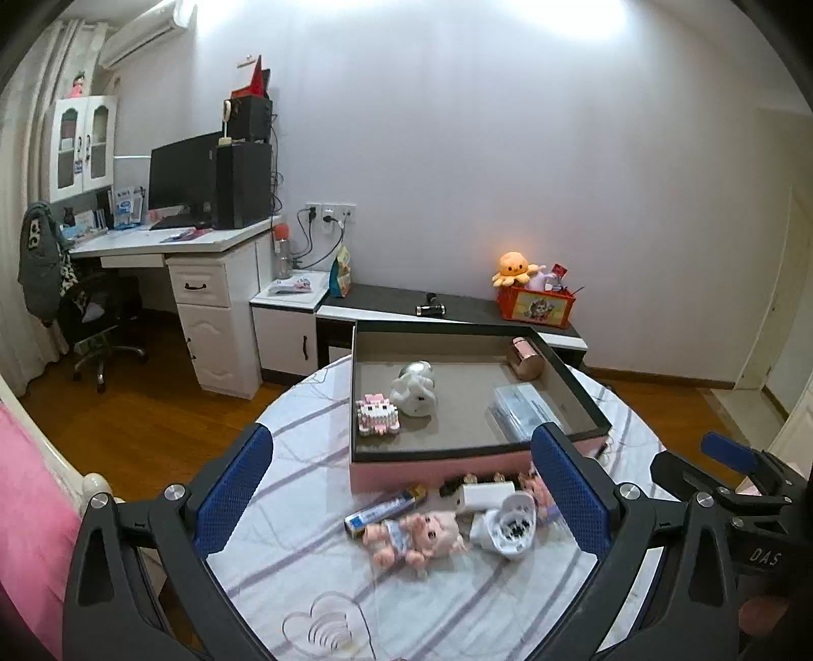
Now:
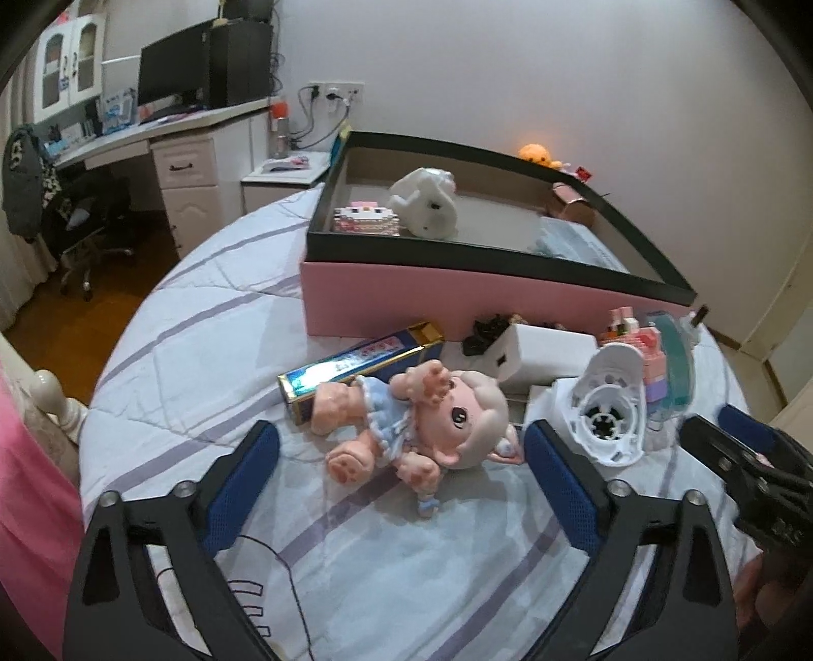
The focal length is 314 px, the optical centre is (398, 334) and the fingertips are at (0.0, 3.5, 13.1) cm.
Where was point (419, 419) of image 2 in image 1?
[414, 537]
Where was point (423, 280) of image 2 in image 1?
[414, 467]
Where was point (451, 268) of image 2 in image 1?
[429, 460]
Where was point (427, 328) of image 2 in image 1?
[418, 487]
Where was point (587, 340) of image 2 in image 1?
[508, 486]
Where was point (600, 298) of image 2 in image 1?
[523, 455]
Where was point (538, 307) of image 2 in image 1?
[483, 466]
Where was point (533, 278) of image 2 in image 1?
[478, 456]
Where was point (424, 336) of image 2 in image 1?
[416, 492]
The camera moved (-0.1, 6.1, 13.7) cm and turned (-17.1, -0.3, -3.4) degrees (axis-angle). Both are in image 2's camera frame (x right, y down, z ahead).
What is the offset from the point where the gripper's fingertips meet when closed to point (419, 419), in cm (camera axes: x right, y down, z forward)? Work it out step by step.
In image 1: (414, 537)
Lens distortion: large, but it mostly cancels out here
Without the rotation = (414, 537) rotated by (17.1, 0.3, 3.4) degrees = (406, 423)
Parallax in x = 406 - 419 = -13 px
Pixels from centre = 406 - 398 = 8 px
Depth = (focal length * move right - pixels from centre * move ahead) / parallax = (314 * (-0.1) - 8 * 13.7) / (-13) = (-31.4 - 109.6) / (-13) = -141 / (-13) = 10.8 cm
Right of the camera = (x - centre x) * depth / focal length = (419 - 398) * 10.8 / 314 = 0.7 cm
Down from the camera = (y - centre y) * depth / focal length = (419 - 334) * 10.8 / 314 = 2.9 cm
From the fingertips = (right, down, depth) - fingertips = (0.7, 2.9, 10.8) - (0.0, 3.5, 13.1) = (0.7, -0.6, -2.3) cm
Between the fingers? maybe
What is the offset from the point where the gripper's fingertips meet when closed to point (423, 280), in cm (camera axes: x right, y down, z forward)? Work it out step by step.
In image 1: (414, 467)
Lens distortion: too large to triangulate
Depth by eye ~ 14.2 cm
Right of the camera = (x - centre x) * depth / focal length = (423 - 398) * 14.2 / 314 = 1.1 cm
Down from the camera = (y - centre y) * depth / focal length = (280 - 334) * 14.2 / 314 = -2.4 cm
From the fingertips = (right, down, depth) - fingertips = (1.1, -2.4, 14.2) - (0.0, 3.5, 13.1) = (1.1, -5.9, 1.1) cm
Between the fingers? no
